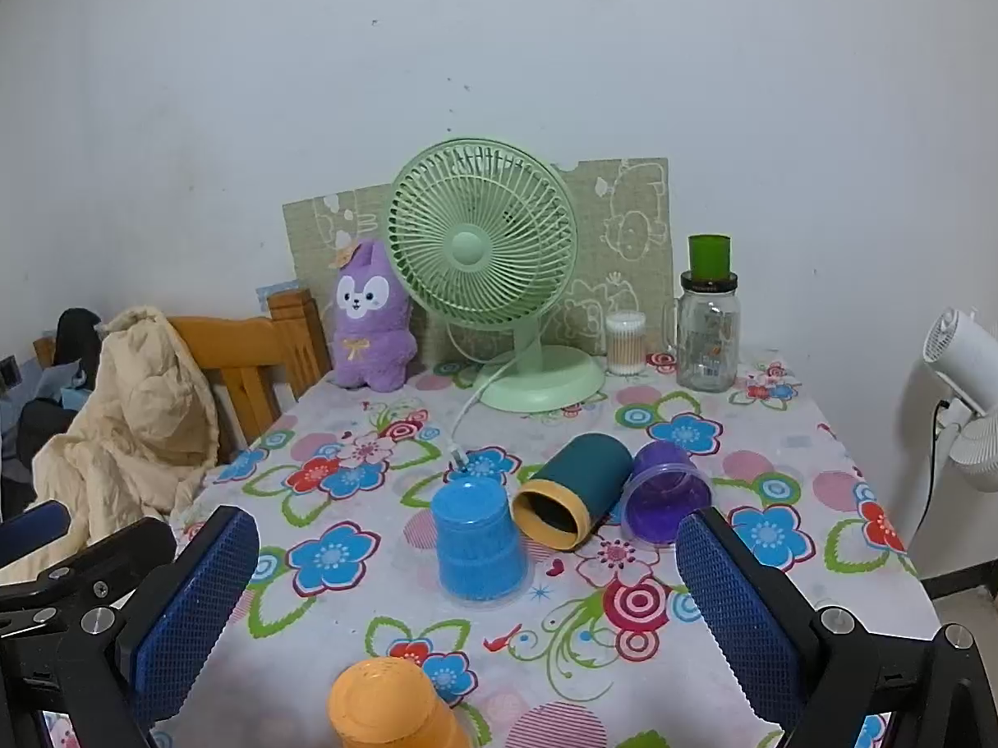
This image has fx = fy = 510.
Prompt: In which direction, rightward or leftward from the camera, would a sideways sweep of the purple cup at pixel 664,488 bring it into contact with the green fan at pixel 480,218?
Response: leftward

Prompt: Which of the two gets the larger horizontal pixel coordinate, the green fan at pixel 480,218 or the purple cup at pixel 664,488?
Response: the purple cup

Prompt: If a sensor reports each object's distance from the lens in meters, which reading would be higher, the orange cup at pixel 403,741 or the blue cup at pixel 480,548?
Response: the blue cup

Prompt: Which of the blue cup at pixel 480,548 or the orange cup at pixel 403,741 sits with a smaller gap to the image's lower border?
Response: the orange cup

